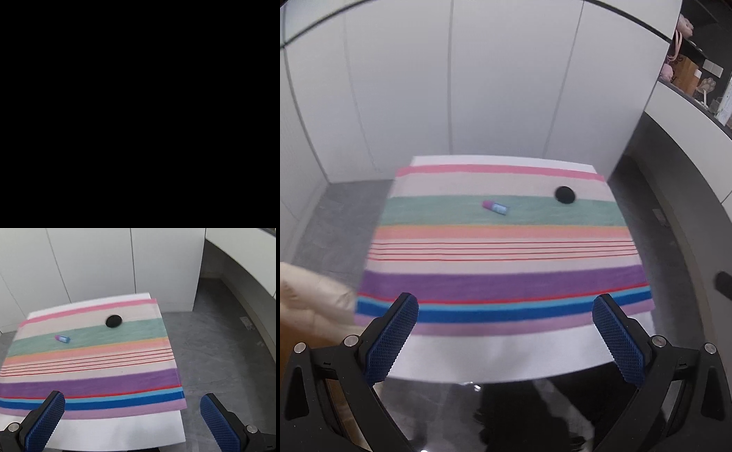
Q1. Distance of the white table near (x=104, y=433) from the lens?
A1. I'd say 31.9 centimetres.

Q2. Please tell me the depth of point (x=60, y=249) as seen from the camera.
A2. Close to 77.5 centimetres.

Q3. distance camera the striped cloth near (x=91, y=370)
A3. Roughly 42.7 centimetres from the viewpoint.

